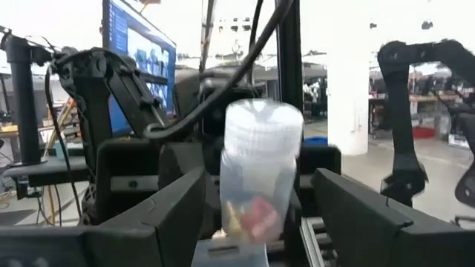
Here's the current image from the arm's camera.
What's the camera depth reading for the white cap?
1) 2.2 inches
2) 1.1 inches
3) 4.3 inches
3

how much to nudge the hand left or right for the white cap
Left: 0.2 inches

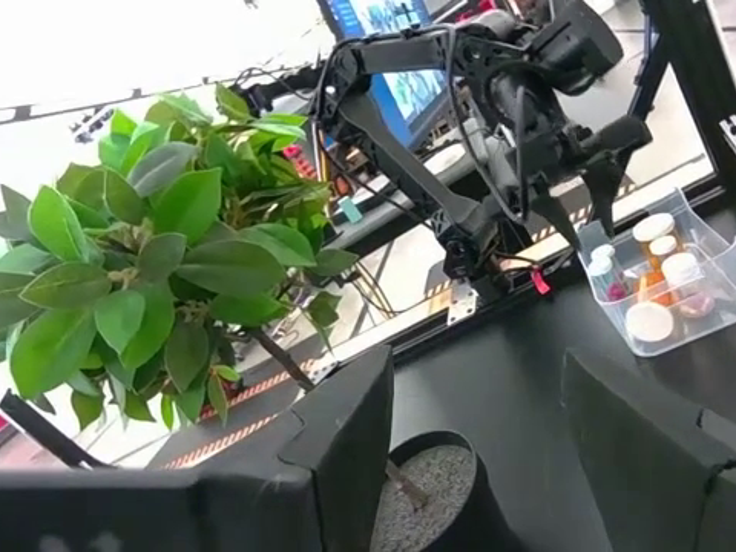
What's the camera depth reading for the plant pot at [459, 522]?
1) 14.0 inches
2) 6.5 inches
1

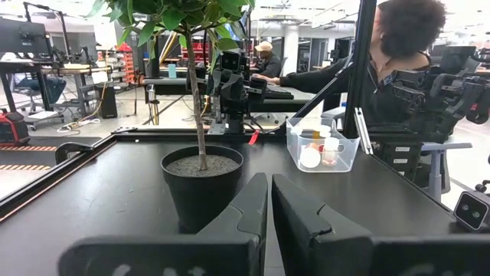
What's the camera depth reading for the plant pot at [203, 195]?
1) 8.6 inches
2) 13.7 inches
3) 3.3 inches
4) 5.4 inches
2

